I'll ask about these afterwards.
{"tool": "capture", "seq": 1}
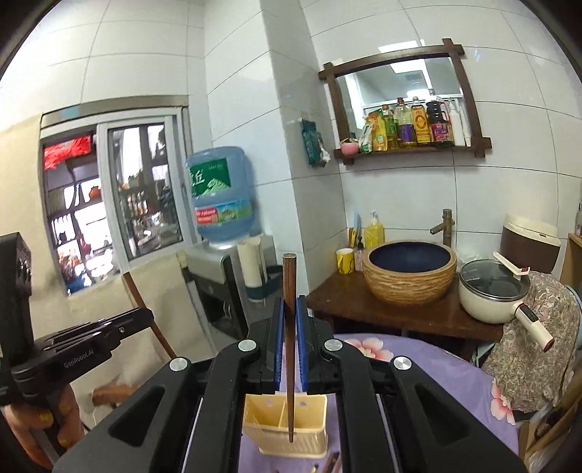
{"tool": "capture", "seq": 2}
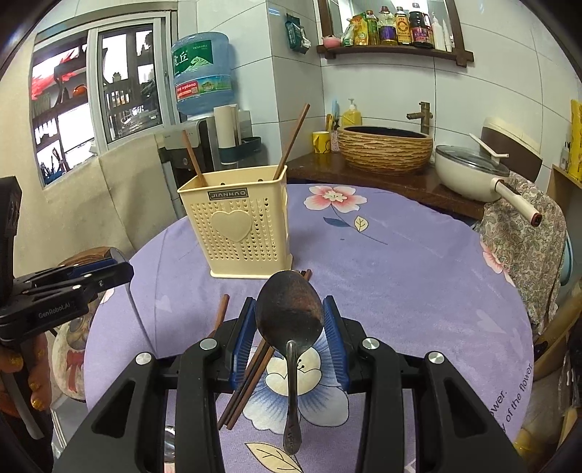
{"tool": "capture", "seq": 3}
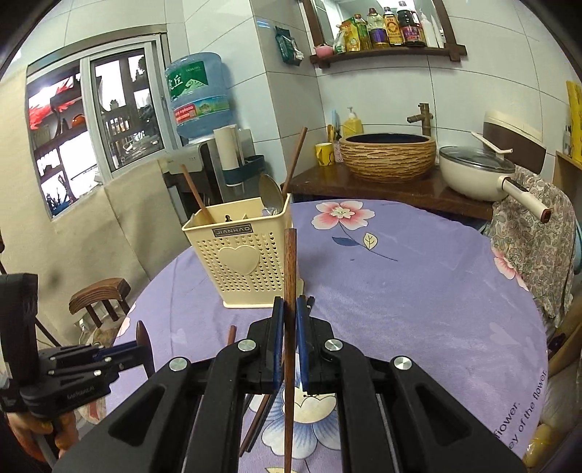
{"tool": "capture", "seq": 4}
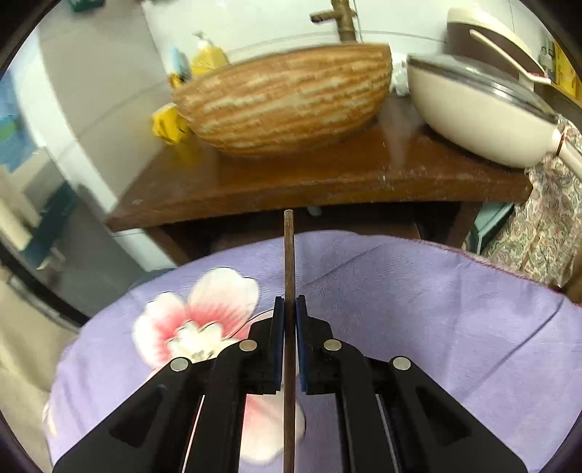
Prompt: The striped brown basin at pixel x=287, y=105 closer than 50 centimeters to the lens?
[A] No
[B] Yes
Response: [B]

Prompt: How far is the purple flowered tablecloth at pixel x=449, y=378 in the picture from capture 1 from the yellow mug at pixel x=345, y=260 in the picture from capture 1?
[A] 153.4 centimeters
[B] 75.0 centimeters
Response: [B]

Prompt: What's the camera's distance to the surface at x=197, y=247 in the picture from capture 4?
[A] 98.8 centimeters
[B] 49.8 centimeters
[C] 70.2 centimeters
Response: [B]

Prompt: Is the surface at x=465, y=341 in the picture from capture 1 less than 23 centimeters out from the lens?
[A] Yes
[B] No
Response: [B]

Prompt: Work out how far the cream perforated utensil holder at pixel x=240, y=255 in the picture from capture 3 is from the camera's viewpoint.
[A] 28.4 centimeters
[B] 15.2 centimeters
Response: [A]

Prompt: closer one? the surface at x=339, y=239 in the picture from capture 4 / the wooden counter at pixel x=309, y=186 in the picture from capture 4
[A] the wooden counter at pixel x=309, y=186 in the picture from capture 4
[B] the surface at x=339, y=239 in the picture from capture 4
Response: [B]

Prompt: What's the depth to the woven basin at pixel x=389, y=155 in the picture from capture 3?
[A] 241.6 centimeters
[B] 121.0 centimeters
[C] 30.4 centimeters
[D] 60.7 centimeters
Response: [D]

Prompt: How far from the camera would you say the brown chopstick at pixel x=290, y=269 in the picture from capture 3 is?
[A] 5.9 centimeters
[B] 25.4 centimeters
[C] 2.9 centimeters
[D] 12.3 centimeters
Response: [D]

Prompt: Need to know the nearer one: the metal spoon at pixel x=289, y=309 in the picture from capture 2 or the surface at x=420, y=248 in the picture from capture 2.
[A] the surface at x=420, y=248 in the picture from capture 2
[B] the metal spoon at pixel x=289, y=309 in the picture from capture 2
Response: [B]

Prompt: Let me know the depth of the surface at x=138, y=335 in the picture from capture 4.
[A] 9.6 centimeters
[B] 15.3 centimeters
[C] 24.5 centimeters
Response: [B]

